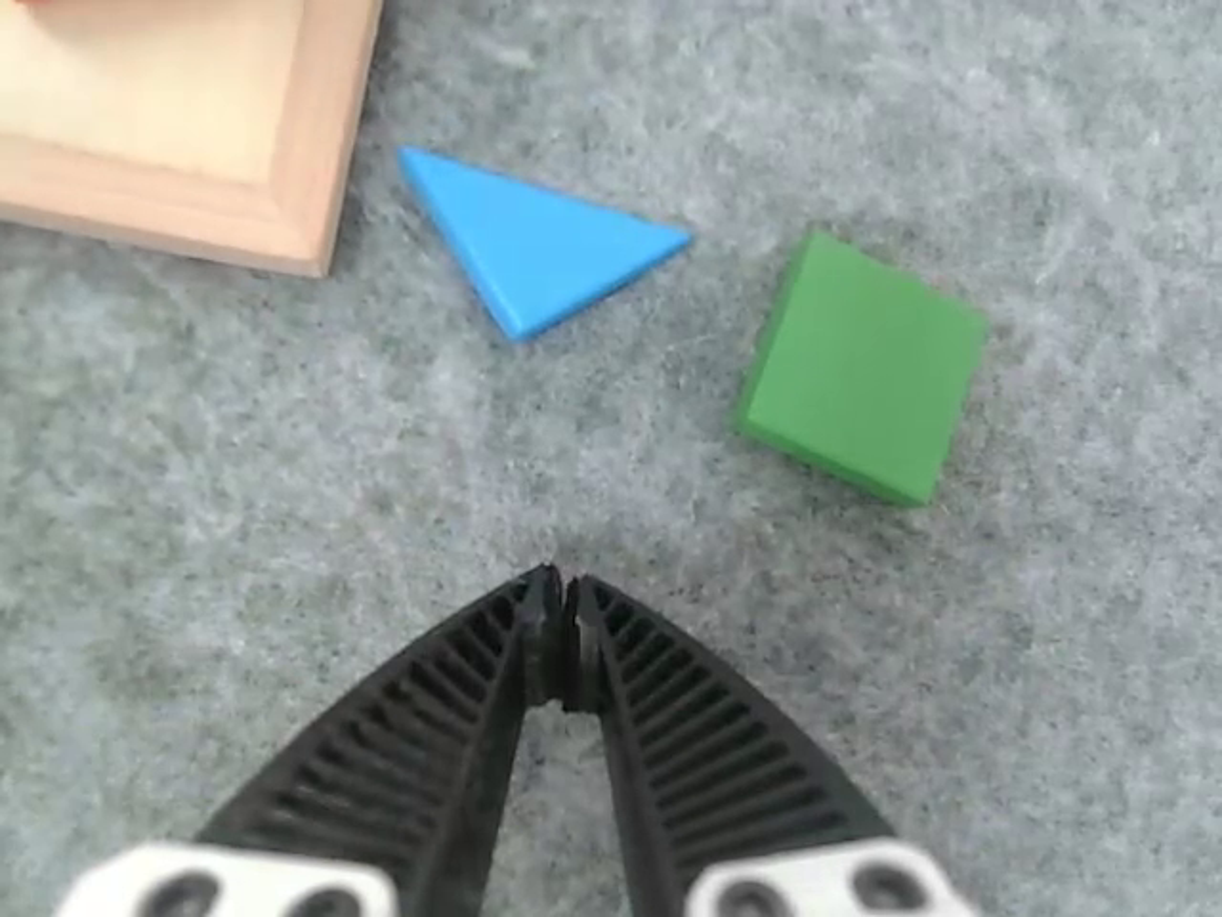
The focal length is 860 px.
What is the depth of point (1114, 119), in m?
0.170
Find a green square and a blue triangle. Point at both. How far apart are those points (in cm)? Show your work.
Green square: pixel (863, 362), depth ≈ 14.3 cm
Blue triangle: pixel (533, 247), depth ≈ 13.6 cm
Difference in the image plane ≈ 5.7 cm
Depth difference = 14.3 - 13.6 = 0.7 cm
Total distance = √(difference in the image plane² + depth difference²) = √(5.7² + 0.7²) = 5.7 cm
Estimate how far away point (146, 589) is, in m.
0.127
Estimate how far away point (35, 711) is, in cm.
12.2
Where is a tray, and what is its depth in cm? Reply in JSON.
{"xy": [289, 193], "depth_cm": 12.9}
